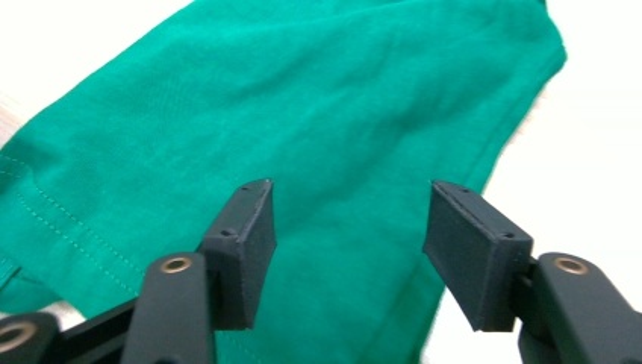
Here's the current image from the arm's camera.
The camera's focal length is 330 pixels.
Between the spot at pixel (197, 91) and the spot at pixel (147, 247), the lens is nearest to the spot at pixel (147, 247).
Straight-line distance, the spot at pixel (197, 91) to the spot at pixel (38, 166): 3 inches.
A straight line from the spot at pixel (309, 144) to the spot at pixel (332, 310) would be 3 inches long.
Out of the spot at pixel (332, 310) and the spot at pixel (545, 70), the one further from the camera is the spot at pixel (545, 70).
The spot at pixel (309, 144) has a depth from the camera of 5 inches.
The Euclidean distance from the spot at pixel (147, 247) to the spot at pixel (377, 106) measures 4 inches.
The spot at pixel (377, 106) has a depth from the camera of 6 inches.
